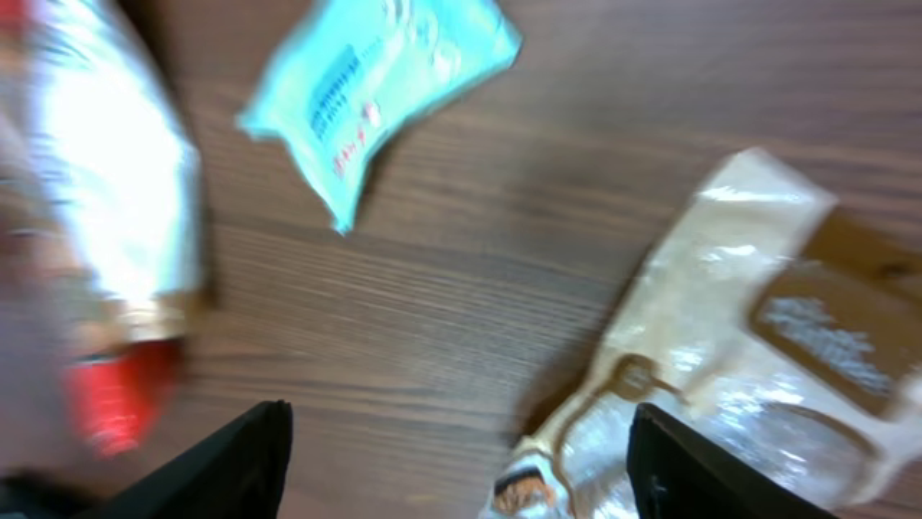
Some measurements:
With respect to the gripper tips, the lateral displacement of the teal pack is 3.4 cm left.
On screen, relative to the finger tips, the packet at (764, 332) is higher.
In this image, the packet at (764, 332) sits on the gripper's right.
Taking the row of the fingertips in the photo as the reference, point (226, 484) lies below it.
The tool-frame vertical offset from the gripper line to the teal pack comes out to 6.6 cm up.
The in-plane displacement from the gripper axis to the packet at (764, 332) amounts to 13.1 cm right and 4.0 cm down.
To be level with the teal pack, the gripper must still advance 14.8 cm.
